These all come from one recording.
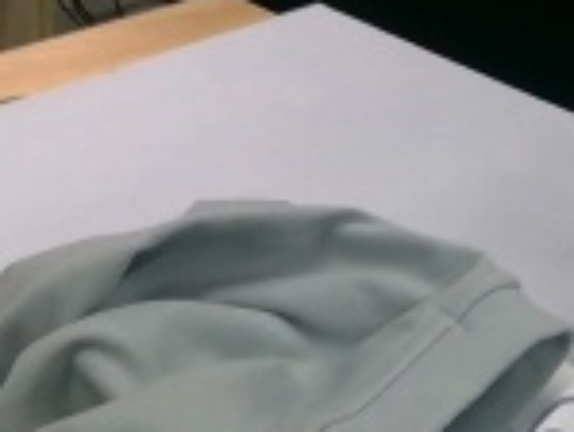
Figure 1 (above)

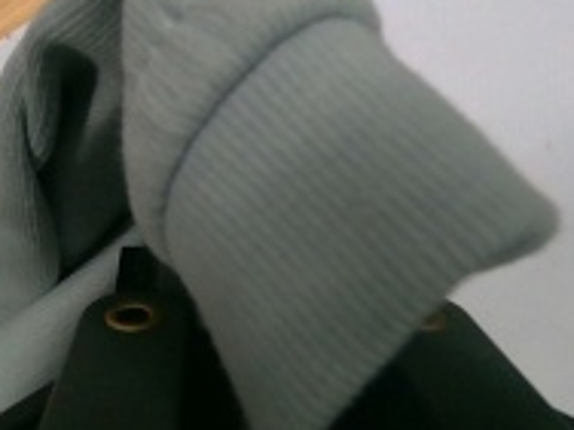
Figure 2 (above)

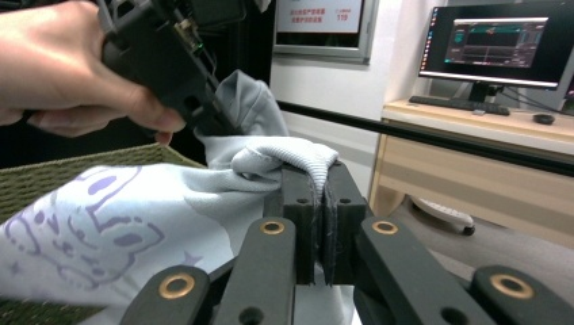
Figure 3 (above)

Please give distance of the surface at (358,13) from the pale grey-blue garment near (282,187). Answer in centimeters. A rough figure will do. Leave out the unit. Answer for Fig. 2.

2

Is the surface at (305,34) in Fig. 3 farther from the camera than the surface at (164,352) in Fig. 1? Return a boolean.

true

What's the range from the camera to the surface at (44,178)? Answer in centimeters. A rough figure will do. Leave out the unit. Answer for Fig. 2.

11

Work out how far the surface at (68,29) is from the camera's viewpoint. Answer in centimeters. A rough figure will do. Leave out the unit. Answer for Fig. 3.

15

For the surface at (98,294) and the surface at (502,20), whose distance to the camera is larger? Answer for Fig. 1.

surface at (502,20)

